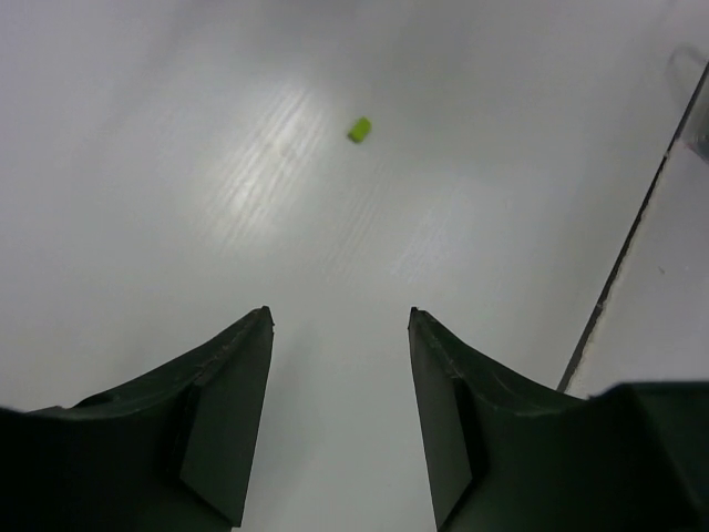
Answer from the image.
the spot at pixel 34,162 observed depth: 256 mm
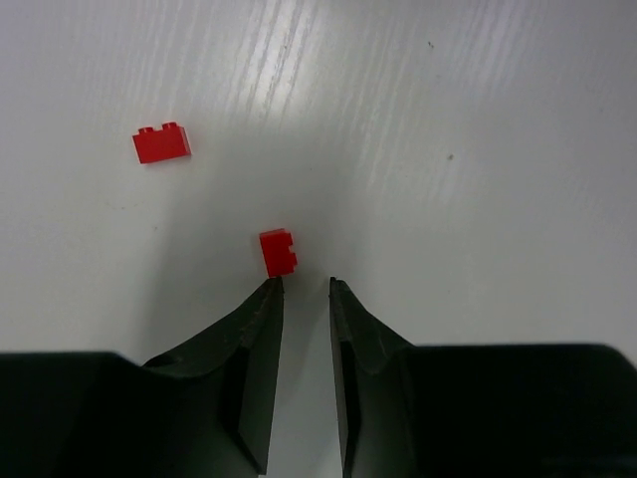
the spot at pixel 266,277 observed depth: 148 mm
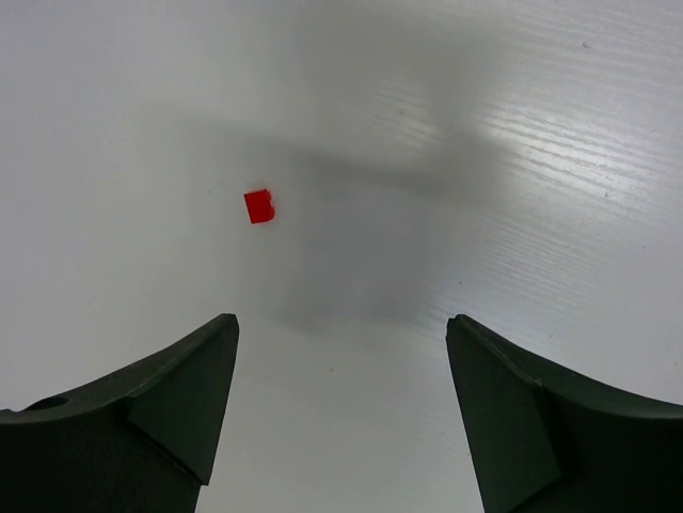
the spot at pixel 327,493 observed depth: 275 mm
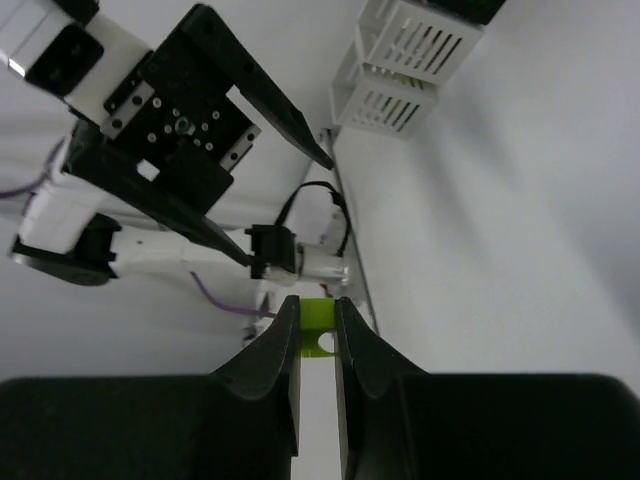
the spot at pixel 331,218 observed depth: 717 mm
